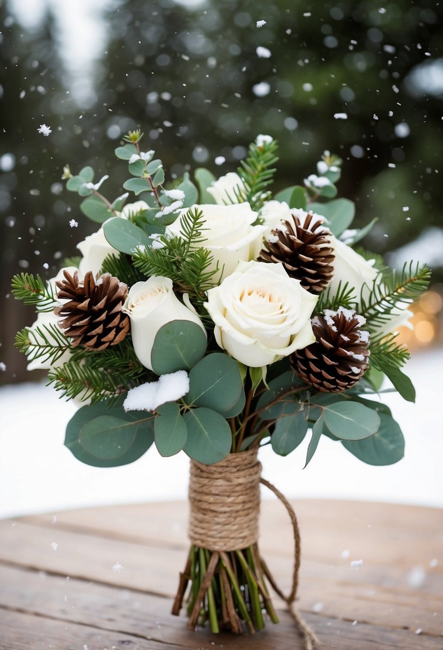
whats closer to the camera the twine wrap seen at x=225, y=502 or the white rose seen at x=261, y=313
Should be the white rose.
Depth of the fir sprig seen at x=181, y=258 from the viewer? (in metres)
It's about 0.623 m away.
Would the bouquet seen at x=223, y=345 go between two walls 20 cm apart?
no
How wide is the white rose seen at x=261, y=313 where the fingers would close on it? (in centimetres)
That'd be about 7.7 cm.
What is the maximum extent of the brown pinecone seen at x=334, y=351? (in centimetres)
Somewhere around 6.0 cm.
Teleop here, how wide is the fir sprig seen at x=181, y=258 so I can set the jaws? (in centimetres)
5.3 cm, roughly.
